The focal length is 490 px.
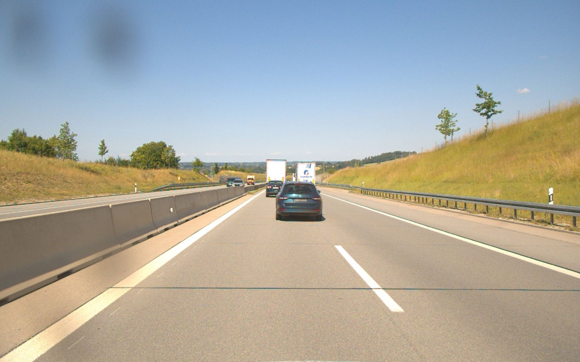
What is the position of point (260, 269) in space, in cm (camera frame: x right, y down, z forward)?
(-50, 145, 854)

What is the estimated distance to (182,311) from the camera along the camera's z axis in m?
5.89

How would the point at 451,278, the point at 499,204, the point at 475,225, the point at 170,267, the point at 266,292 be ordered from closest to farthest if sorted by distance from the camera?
the point at 266,292
the point at 451,278
the point at 170,267
the point at 475,225
the point at 499,204

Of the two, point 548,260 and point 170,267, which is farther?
point 548,260

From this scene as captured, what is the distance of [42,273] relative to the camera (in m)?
7.43

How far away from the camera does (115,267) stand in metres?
8.88

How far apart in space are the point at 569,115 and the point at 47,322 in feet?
120

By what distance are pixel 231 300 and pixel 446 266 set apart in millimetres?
4388

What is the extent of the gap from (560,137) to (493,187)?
6000mm

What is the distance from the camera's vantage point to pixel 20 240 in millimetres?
7062

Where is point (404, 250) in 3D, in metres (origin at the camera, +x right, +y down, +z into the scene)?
(2.59, 1.50, 11.15)

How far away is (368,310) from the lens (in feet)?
19.4

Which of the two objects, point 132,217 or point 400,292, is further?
point 132,217

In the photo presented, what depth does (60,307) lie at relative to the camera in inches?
237

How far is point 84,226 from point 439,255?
23.3 feet

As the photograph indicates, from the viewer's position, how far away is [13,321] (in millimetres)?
5513

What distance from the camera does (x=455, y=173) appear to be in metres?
37.0

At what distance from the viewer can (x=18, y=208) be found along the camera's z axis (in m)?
27.6

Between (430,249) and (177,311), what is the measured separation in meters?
7.06

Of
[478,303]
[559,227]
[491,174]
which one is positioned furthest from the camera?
[491,174]

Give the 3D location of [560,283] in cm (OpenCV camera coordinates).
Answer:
(420, 152, 764)

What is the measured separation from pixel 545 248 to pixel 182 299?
904 cm
